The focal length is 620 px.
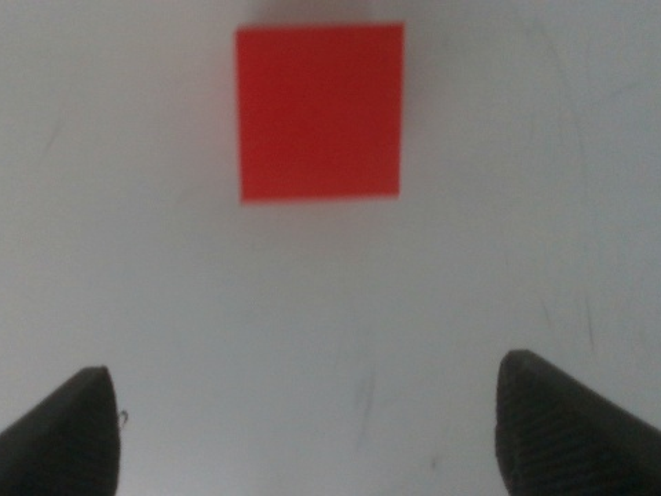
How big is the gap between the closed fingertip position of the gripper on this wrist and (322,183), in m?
0.082

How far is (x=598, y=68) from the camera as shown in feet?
0.766

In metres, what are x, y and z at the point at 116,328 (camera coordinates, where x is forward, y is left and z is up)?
(0.233, 0.081, -0.031)

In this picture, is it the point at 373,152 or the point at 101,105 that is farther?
the point at 101,105

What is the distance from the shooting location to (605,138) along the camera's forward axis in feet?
0.786

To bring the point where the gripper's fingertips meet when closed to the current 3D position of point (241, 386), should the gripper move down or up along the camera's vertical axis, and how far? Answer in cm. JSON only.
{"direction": "down", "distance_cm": 2.3}

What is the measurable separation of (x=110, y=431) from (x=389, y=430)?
16.2 centimetres

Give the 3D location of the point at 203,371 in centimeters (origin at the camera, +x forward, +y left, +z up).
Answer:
(24.1, 5.0, -4.8)

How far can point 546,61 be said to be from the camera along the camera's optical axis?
0.231 metres

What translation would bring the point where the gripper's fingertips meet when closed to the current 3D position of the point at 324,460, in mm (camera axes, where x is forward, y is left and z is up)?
(136, -1, -56)

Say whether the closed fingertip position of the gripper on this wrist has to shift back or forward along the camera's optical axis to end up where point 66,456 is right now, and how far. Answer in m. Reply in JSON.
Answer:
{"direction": "back", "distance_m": 0.026}

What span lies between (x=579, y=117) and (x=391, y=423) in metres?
0.138

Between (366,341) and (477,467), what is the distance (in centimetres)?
7.3

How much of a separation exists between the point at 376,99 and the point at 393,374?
0.385ft

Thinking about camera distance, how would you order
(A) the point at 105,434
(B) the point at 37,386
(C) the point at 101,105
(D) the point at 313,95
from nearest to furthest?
(A) the point at 105,434 < (D) the point at 313,95 < (C) the point at 101,105 < (B) the point at 37,386

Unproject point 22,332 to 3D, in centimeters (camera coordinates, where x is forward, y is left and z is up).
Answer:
(22.8, 11.5, -3.2)

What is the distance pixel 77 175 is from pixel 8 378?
0.276 ft

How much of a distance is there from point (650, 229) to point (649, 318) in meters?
0.037

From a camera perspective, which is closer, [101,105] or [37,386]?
[101,105]

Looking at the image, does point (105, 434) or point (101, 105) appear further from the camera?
point (101, 105)

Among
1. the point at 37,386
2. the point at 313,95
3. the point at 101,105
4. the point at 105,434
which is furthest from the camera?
the point at 37,386

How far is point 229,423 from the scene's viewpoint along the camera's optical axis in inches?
9.74

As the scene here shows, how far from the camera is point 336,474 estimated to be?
25.7 cm

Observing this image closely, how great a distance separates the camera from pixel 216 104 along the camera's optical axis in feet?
0.722

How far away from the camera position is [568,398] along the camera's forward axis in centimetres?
9.7

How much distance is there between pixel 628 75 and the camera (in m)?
0.236

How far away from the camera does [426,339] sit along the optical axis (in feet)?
0.821
